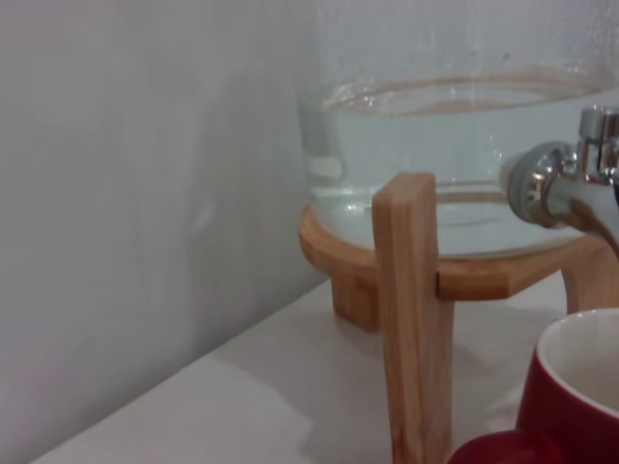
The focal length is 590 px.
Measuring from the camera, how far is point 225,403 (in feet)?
1.076

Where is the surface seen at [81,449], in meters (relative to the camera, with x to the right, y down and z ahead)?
(-0.114, 0.111, 0.307)

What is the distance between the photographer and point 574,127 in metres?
0.215

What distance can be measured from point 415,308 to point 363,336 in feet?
0.556

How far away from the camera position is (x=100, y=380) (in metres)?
0.334

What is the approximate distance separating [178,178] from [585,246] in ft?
0.712

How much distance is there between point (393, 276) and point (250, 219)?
19.7 centimetres

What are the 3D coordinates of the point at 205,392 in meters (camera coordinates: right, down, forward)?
(-0.056, 0.091, 0.339)

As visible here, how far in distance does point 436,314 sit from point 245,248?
0.187 metres

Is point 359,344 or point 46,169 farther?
point 359,344

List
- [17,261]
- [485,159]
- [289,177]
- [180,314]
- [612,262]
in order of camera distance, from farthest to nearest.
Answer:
1. [289,177]
2. [180,314]
3. [612,262]
4. [17,261]
5. [485,159]

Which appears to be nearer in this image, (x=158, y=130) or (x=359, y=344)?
(x=158, y=130)

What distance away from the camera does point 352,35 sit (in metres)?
0.269

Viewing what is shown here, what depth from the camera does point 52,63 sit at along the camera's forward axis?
280 mm

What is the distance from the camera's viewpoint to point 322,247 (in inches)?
10.34

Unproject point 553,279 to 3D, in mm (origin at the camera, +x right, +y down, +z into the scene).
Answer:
(177, 32, 419)

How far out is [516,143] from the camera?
0.220m

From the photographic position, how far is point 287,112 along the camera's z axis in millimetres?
397

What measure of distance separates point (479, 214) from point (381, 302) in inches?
2.18

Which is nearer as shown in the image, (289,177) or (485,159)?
(485,159)

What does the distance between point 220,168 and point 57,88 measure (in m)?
0.108

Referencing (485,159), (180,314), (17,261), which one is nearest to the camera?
(485,159)

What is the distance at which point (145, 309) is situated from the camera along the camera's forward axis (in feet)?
1.138
